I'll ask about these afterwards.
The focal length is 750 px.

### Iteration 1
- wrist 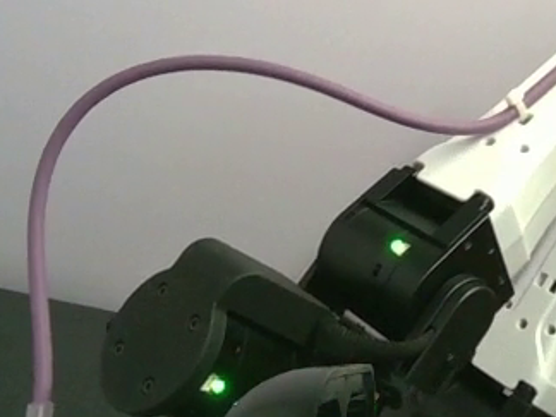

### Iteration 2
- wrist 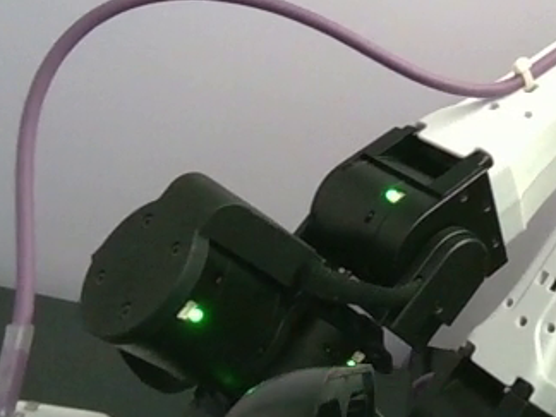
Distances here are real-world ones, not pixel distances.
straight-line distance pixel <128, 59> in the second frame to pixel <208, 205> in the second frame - 0.501 meters
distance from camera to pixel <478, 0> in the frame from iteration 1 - 0.663 meters
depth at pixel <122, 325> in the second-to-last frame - 0.298 meters
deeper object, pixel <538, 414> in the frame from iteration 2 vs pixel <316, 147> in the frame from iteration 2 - Pixel <316, 147> in the frame from iteration 2
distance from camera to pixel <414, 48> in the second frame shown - 0.688 meters
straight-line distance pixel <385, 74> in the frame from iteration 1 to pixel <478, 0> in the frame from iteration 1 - 0.109 meters
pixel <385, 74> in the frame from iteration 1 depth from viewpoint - 0.699 meters
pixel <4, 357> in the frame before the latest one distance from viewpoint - 0.682 meters
